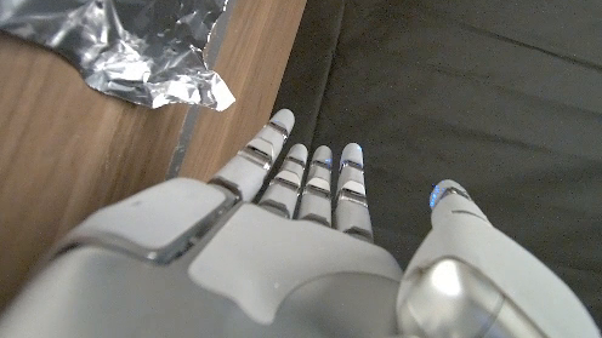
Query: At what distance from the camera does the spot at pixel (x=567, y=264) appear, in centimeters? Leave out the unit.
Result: 45.5
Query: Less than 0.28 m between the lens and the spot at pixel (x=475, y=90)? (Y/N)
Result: N
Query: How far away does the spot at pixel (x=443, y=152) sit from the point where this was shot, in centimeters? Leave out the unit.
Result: 46.7
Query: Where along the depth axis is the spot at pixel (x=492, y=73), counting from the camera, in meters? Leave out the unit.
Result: 0.459
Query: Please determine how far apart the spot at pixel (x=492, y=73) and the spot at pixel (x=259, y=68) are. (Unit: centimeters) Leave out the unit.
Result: 42.6
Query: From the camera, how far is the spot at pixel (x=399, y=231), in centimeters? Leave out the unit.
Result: 47.3
